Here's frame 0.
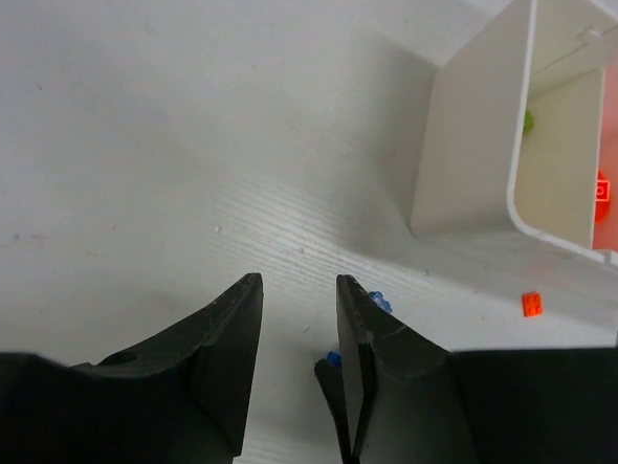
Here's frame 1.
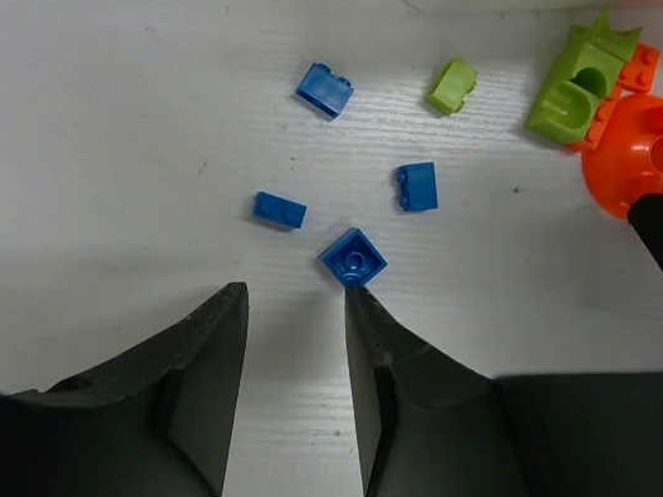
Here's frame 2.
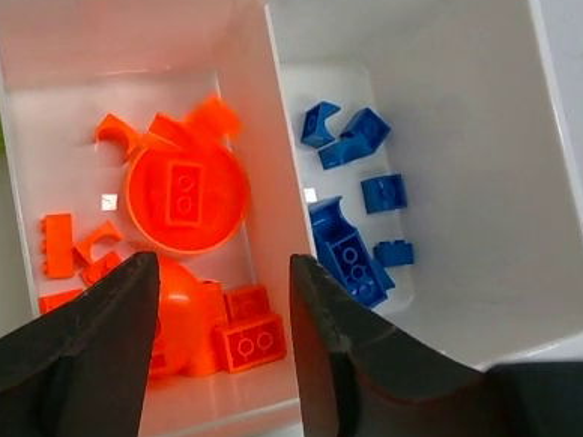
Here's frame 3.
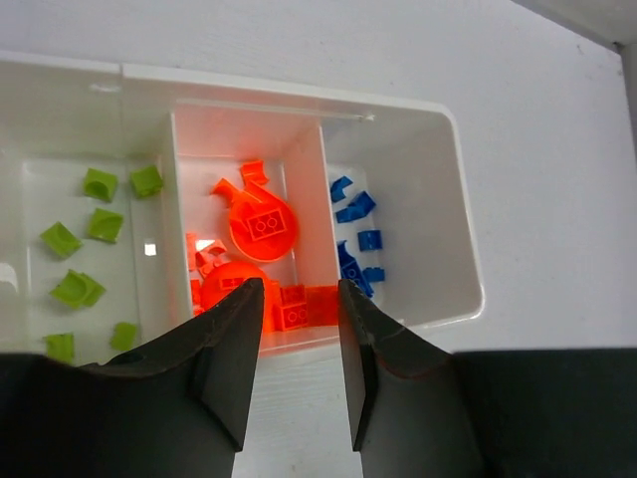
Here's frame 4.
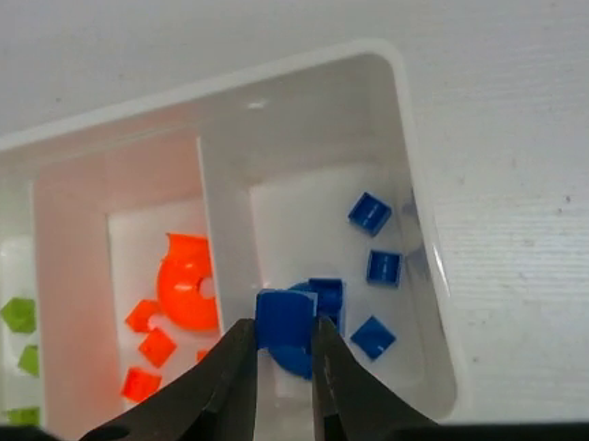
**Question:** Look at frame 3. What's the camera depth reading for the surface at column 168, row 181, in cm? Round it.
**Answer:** 22 centimeters.

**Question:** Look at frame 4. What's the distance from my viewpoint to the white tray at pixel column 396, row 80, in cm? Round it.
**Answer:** 19 centimeters.

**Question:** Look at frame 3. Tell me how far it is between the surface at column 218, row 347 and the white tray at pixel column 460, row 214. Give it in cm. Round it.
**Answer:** 21 centimeters.

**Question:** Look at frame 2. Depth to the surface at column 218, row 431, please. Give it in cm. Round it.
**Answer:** 16 centimeters.

